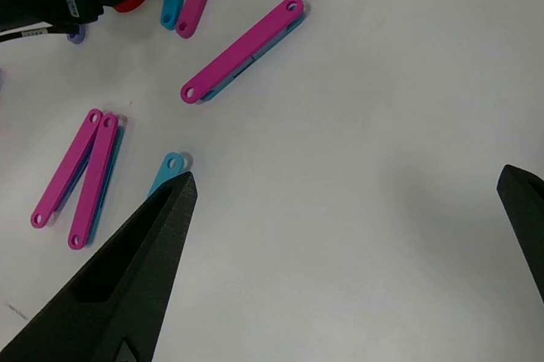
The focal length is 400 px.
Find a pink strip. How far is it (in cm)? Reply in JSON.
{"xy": [74, 157], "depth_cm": 37.7}
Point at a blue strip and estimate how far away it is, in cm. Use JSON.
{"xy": [166, 18], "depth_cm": 37.5}
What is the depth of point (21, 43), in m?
0.455
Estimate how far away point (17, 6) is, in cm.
29.5
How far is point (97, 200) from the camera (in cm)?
36.2
